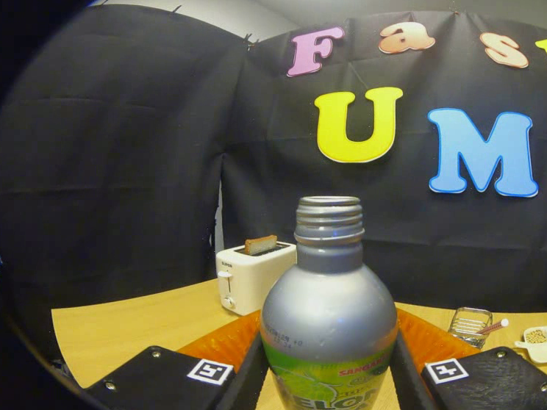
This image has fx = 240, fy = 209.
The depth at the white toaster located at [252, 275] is 20 in.
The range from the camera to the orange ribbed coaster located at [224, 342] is 4 in.
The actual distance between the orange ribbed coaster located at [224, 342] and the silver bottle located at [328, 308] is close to 2 in.
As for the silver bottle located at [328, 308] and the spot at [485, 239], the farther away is the spot at [485, 239].
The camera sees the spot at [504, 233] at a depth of 16 in.
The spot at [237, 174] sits 43 in from the camera.
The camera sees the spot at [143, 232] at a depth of 36 in.
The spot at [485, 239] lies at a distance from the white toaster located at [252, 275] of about 24 in.
